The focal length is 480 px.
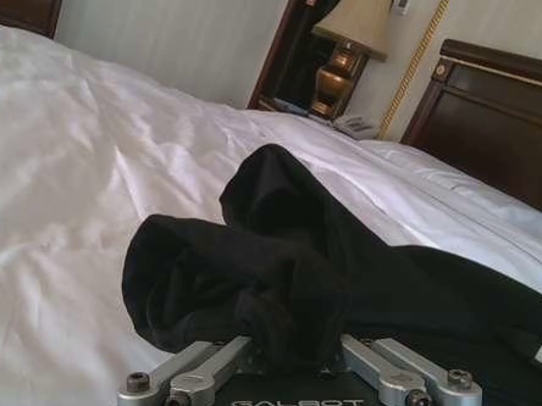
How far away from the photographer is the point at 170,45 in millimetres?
3488

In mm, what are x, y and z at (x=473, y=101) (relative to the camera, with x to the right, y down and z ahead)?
(893, -447, 2172)

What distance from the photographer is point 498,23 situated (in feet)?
7.13

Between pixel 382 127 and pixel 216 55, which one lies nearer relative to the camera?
pixel 382 127

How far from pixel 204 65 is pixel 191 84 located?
6.96 inches

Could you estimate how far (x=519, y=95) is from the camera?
2.00m

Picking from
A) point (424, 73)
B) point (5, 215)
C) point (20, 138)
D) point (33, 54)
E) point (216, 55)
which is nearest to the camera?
point (5, 215)

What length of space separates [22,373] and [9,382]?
0.01m

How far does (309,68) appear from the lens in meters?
3.82

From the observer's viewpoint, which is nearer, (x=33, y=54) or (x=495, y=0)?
(x=33, y=54)

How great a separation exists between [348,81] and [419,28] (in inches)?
17.28

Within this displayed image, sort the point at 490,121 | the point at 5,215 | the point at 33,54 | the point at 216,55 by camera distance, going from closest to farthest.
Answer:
the point at 5,215
the point at 33,54
the point at 490,121
the point at 216,55

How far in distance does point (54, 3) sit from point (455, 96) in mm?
2160

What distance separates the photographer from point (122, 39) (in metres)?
3.33

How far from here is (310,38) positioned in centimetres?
372.8

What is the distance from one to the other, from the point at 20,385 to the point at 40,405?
0.062ft

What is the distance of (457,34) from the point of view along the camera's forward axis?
7.701ft

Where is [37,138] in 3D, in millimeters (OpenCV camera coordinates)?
(-312, -86, 634)

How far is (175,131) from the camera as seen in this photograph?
101.8 centimetres

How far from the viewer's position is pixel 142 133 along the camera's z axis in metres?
0.90

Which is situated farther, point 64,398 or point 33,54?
point 33,54

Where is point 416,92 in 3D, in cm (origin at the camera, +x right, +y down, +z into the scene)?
(73.9, -56.2, 248.7)

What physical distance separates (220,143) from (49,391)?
88.3 centimetres
